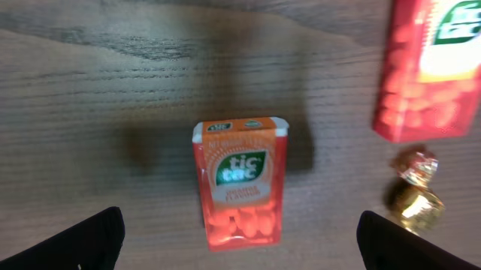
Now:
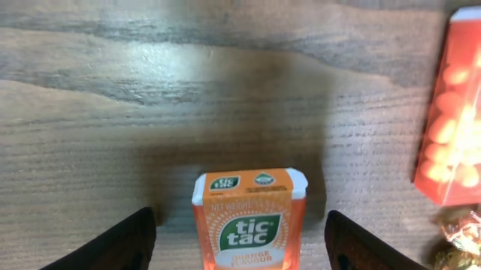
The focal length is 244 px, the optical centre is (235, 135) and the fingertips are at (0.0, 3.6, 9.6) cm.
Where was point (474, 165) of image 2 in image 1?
[419, 110]
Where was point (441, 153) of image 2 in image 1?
[394, 101]
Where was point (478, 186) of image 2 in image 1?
[422, 127]
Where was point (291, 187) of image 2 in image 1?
[274, 126]
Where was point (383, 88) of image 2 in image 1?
[348, 47]
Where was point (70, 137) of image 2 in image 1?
[83, 89]
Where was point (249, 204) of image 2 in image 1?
[240, 141]
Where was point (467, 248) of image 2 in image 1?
[416, 183]
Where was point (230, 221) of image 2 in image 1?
[224, 157]
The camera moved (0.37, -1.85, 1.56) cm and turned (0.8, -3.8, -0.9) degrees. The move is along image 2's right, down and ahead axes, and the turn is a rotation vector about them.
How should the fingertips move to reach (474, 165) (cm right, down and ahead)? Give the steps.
Match in image 1: (419, 110)
Lens distortion: small
Without the rotation = (419, 110) rotated by (-0.8, 3.8, 0.9) degrees = (446, 115)
Disparity in y = 115 - 165 = -50 px
Pixels from centre = 115 - 135 = -20 px
Depth = (focal length × move down - pixels from centre × move ahead) / disparity = (244 × (-1.85) - (-20) × 1.56) / (-50) = (-451.4 - (-31.2)) / (-50) = -420.2 / (-50) = 8.4 cm
Right of the camera = (x - centre x) × depth / focal length = (474 - 235) × 8.4 / 244 = 8.2 cm
Down from the camera = (y - centre y) × depth / focal length = (165 - 135) × 8.4 / 244 = 1.0 cm
From the fingertips = (right, down, depth) - fingertips = (8.2, 1.0, 8.4) - (0.0, 3.6, 9.6) = (8.2, -2.6, -1.2) cm
Between the fingers? no
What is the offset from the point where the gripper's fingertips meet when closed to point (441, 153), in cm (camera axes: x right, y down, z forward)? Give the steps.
Match in image 1: (394, 101)
Lens distortion: small
Without the rotation = (394, 101) rotated by (-0.8, 3.8, 0.9) degrees = (418, 106)
Disparity in y = 106 - 153 = -47 px
Pixels from centre = 106 - 135 = -29 px
Depth = (focal length × move down - pixels from centre × move ahead) / disparity = (244 × (-1.85) - (-29) × 1.56) / (-47) = (-451.4 - (-45.24)) / (-47) = -406.16 / (-47) = 8.6 cm
Right of the camera = (x - centre x) × depth / focal length = (441 - 235) × 8.6 / 244 = 7.3 cm
Down from the camera = (y - centre y) × depth / focal length = (153 - 135) × 8.6 / 244 = 0.6 cm
From the fingertips = (right, down, depth) - fingertips = (7.3, 0.6, 8.6) - (0.0, 3.6, 9.6) = (7.3, -3.0, -1.0) cm
Between the fingers? no
